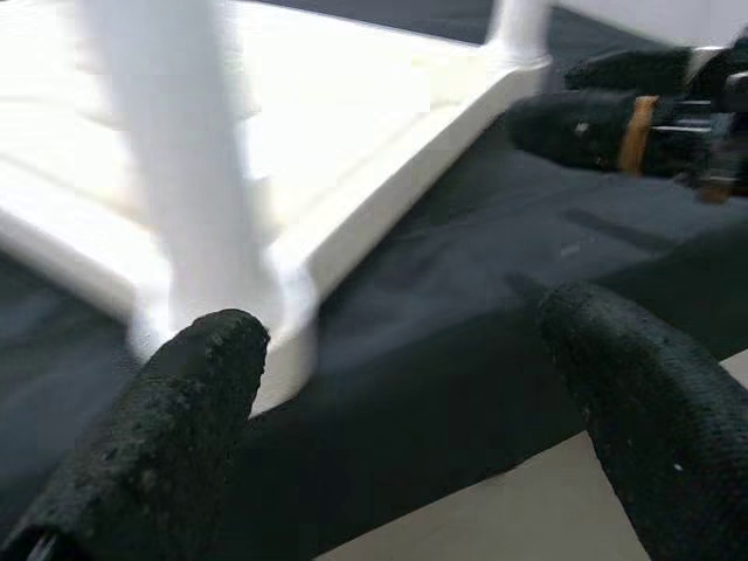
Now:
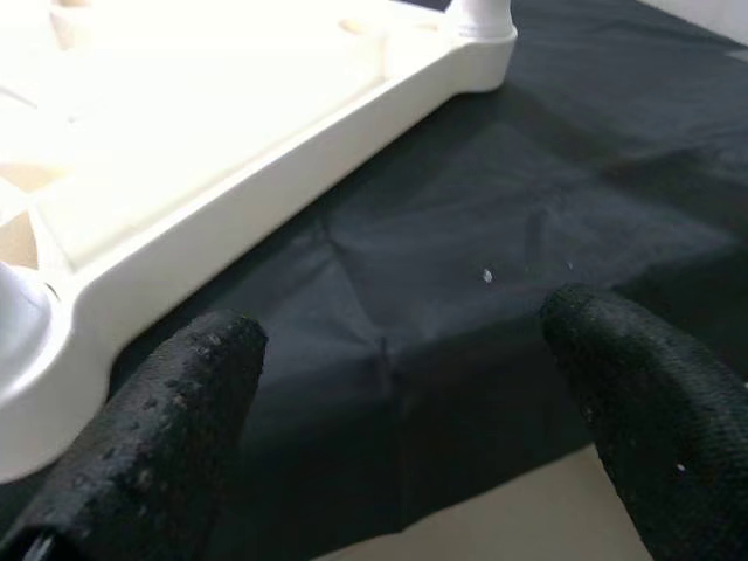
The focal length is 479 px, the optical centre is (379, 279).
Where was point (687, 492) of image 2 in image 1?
on the gripper
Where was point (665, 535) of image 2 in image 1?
on the gripper
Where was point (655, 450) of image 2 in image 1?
on the gripper
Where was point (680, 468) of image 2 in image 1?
on the gripper
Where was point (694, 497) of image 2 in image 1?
on the gripper
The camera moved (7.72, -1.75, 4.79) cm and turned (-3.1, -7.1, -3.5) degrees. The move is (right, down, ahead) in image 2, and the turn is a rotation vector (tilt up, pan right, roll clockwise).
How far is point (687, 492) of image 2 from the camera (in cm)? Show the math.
In image 1: it moves with the camera, so can't triangulate
Depth ≈ 6.2 cm
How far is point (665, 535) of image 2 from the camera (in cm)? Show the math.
In image 1: it moves with the camera, so can't triangulate
Depth ≈ 6.5 cm
